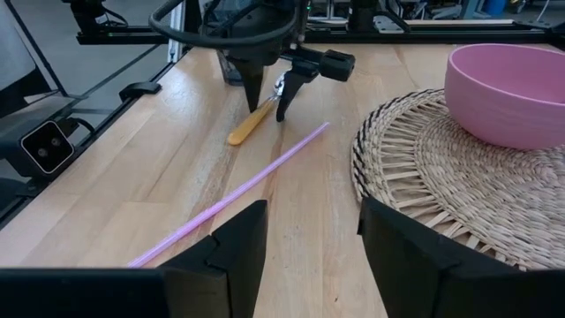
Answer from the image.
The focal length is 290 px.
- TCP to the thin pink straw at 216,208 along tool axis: 13 centimetres.
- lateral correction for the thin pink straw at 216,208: Left.
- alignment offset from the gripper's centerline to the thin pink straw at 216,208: Left by 7 centimetres and down by 8 centimetres.
